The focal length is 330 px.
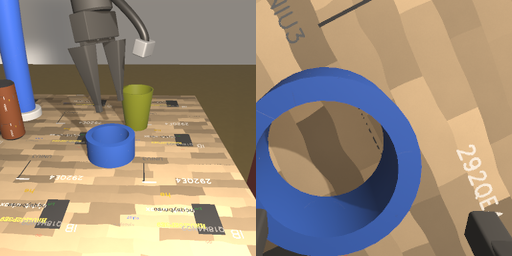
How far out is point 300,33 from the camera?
0.640 ft

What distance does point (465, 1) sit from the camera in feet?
0.678

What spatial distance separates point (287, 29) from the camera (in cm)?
19.3

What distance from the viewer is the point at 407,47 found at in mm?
208

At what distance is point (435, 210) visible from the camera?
242 millimetres

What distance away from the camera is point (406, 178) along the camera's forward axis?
179 mm

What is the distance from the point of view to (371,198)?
202 mm

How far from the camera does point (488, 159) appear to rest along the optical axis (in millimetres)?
238

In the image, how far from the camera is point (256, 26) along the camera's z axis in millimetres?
190
